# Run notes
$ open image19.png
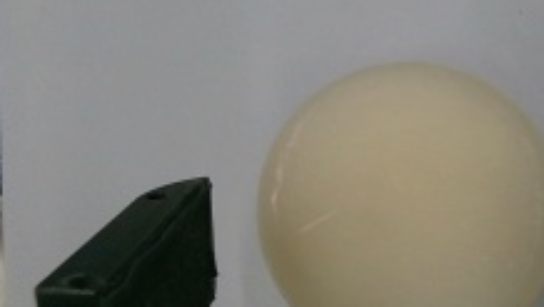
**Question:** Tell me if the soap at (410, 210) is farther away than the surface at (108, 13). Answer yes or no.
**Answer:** no

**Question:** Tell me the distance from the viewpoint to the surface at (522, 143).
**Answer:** That's 105 mm.

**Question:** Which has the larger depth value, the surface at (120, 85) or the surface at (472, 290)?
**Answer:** The surface at (120, 85) is further.

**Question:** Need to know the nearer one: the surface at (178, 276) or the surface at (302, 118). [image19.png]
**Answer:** The surface at (178, 276) is closer.

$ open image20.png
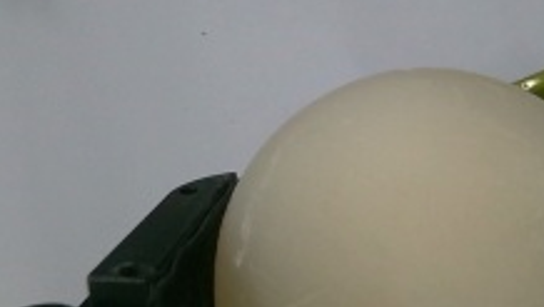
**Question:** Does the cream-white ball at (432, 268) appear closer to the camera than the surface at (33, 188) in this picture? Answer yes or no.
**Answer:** yes

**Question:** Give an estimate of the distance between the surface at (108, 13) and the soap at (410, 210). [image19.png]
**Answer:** About 117 mm, straight-line.

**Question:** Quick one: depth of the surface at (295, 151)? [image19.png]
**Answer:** The surface at (295, 151) sits about 117 mm away.

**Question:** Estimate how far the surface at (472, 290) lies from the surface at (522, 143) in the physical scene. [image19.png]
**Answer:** About 32 mm.

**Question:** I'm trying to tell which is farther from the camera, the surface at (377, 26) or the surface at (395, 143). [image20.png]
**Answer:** The more distant is the surface at (377, 26).

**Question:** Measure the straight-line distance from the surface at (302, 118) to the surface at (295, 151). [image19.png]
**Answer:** The distance is about 8 mm.

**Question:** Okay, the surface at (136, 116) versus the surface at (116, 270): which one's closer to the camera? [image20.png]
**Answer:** the surface at (116, 270)

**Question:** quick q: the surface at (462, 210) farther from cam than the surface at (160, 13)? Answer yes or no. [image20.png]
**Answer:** no

